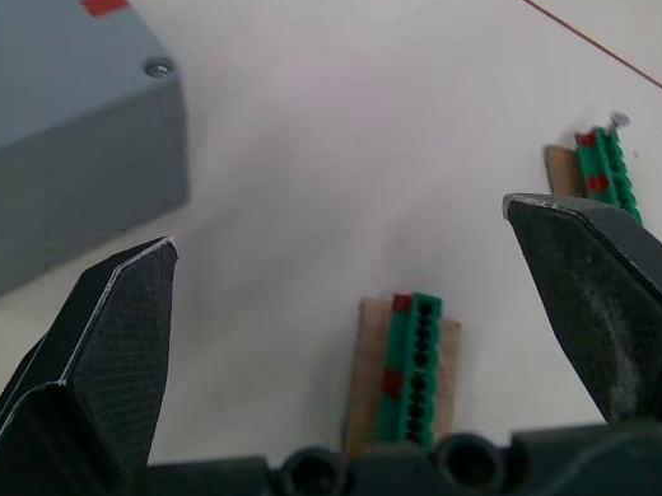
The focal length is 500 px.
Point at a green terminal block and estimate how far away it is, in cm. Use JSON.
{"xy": [601, 163], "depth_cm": 19.2}
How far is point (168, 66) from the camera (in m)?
0.122
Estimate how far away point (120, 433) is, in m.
0.069
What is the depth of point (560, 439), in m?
0.051
